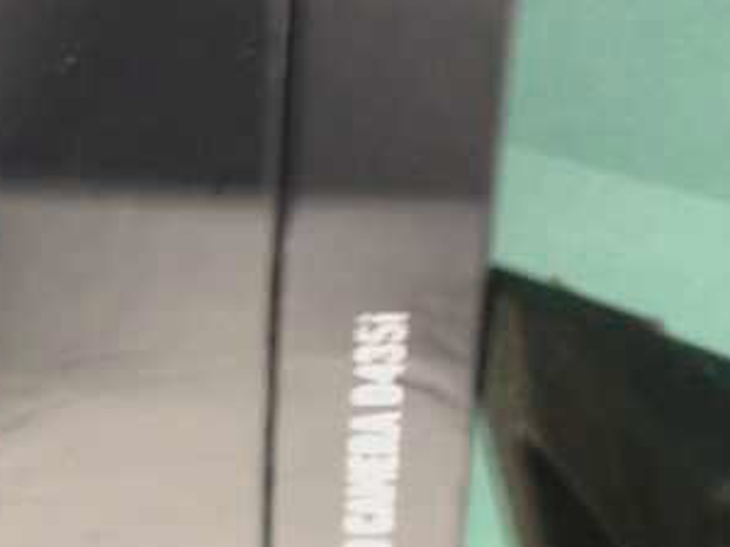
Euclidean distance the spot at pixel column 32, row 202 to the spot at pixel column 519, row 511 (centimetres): 5.2
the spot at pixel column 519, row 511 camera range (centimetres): 14.7
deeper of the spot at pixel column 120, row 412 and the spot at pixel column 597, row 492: spot at pixel column 120, row 412
